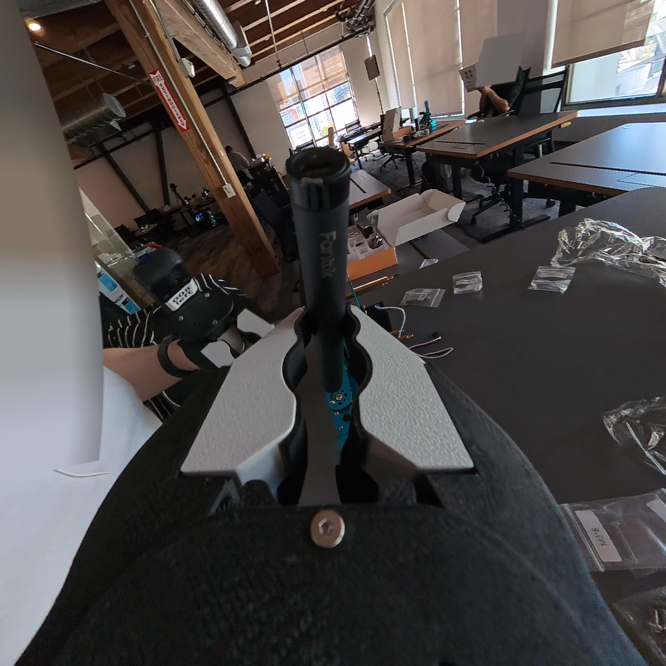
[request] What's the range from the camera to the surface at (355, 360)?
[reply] Estimated at 10.7cm.
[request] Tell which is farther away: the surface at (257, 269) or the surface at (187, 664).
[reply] Looks like the surface at (257, 269).
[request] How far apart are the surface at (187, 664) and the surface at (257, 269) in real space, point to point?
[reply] Looks like 385.6cm.
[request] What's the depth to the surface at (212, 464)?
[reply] The depth is 6.5cm.
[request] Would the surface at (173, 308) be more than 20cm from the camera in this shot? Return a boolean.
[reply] True
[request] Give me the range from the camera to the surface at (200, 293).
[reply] That's 34.2cm.
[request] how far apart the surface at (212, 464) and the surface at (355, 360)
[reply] Roughly 5.9cm in a straight line.
